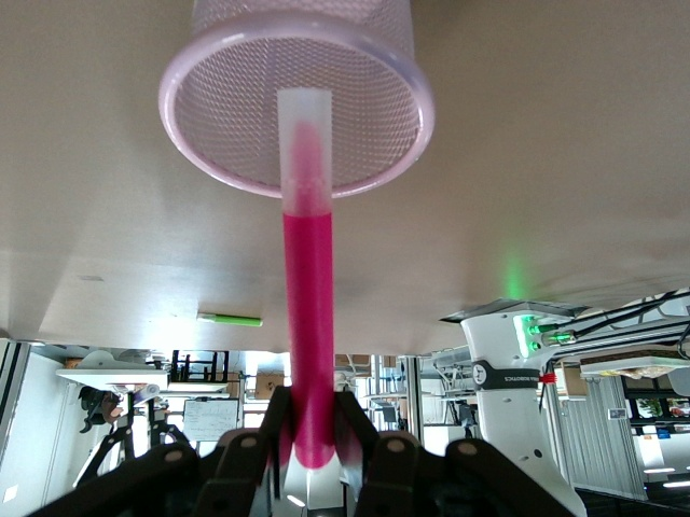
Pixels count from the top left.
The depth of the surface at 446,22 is 20.4 centimetres.
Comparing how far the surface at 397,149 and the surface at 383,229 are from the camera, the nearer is the surface at 397,149.
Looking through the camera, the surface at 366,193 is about 36.2 centimetres away.
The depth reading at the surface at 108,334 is 101.3 centimetres.
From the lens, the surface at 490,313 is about 88.3 centimetres away.
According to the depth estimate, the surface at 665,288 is 67.8 centimetres from the camera.
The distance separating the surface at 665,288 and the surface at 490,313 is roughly 30.9 centimetres.
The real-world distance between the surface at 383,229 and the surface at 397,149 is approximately 27.9 centimetres.
